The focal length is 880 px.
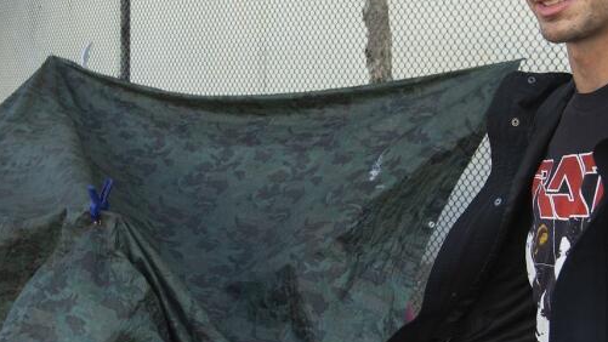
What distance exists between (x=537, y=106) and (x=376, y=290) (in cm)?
169

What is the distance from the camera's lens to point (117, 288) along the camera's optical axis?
3.25 meters

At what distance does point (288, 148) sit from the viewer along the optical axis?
13.2ft

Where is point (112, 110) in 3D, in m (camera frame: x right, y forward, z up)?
(-0.97, 4.43, 0.30)

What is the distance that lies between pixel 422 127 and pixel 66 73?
1.96m

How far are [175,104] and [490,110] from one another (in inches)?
99.7

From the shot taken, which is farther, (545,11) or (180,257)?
(180,257)

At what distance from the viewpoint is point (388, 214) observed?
3657 mm

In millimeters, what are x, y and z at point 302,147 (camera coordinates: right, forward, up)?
(-9, 3995, 105)

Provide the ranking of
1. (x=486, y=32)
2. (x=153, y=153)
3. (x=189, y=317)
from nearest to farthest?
(x=189, y=317) < (x=153, y=153) < (x=486, y=32)

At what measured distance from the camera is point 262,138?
413 centimetres

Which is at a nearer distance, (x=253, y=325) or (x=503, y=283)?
(x=503, y=283)

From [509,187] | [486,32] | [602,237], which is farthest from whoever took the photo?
[486,32]

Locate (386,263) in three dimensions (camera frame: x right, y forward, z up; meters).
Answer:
(0.34, 3.63, -0.38)

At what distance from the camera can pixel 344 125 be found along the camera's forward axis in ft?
12.9

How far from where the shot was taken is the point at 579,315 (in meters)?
1.56

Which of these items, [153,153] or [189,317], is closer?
[189,317]

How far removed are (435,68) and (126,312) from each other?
2.99 m

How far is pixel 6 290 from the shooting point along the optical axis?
3.81 metres

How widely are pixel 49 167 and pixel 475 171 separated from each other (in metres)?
2.02

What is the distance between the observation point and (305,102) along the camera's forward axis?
4.10 m

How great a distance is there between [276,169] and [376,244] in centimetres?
63

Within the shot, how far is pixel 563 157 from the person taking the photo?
1802 mm
